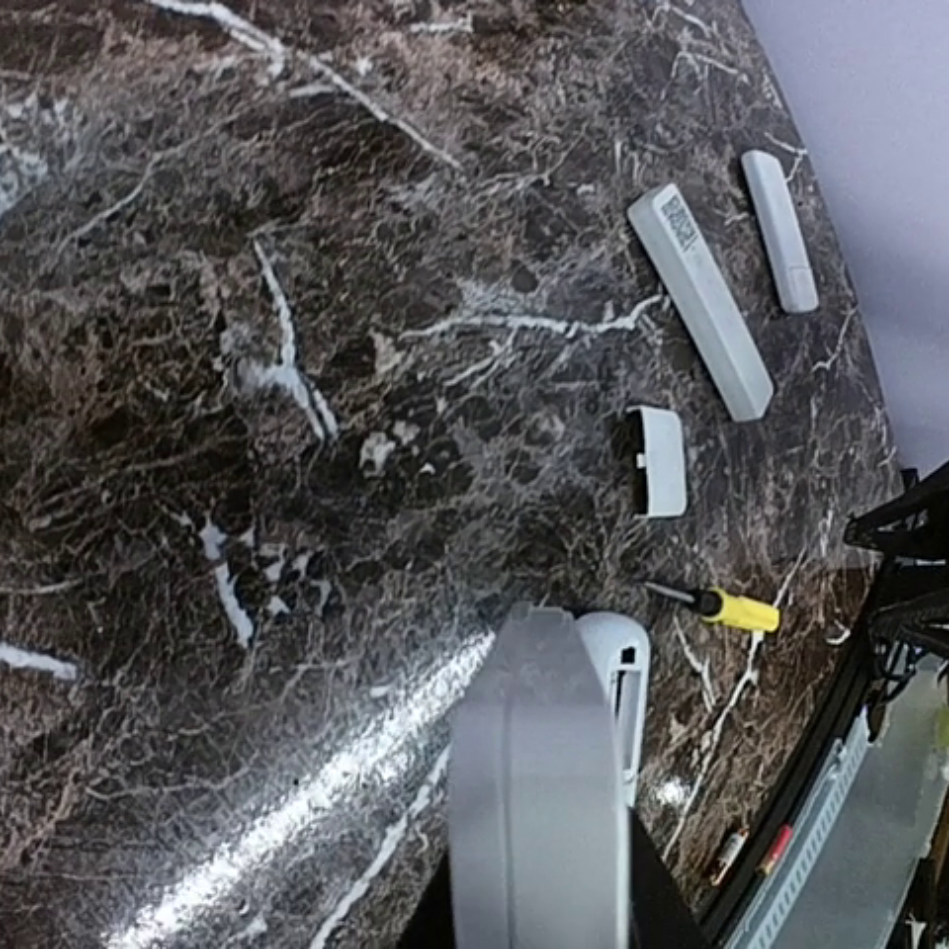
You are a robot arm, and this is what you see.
What forward distance along the gripper's pointing direction separates the fingertips from the yellow-handled screwdriver?
Answer:
about 229 millimeters
Does the yellow-handled screwdriver lie left or right of the jaws?
Answer:
right
